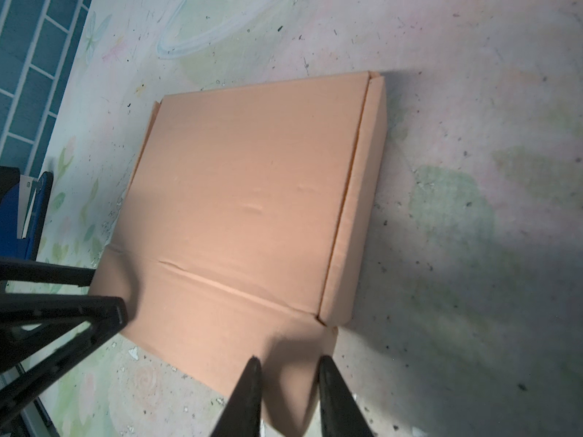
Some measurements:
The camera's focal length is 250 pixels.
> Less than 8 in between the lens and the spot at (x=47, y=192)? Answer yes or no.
no
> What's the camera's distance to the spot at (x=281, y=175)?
4.7 in
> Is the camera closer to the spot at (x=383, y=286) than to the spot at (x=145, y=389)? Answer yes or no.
yes
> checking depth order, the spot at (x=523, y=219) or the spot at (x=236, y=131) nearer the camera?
the spot at (x=523, y=219)
